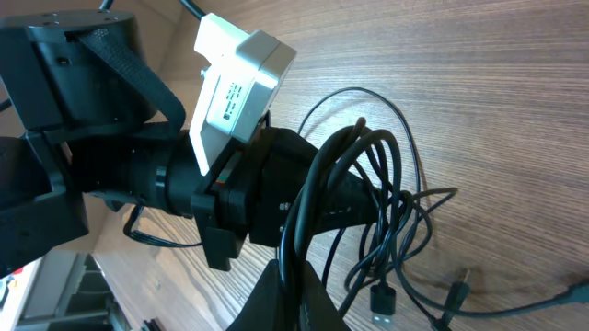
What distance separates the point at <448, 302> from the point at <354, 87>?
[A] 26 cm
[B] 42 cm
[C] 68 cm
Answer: A
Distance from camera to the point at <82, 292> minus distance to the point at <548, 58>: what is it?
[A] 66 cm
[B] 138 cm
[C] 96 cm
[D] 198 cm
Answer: D
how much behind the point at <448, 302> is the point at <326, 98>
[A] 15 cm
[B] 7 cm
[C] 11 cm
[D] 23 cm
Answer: A
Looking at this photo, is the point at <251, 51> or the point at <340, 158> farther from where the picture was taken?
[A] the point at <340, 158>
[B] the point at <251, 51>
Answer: B
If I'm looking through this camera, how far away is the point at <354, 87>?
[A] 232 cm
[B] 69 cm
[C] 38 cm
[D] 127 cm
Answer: C
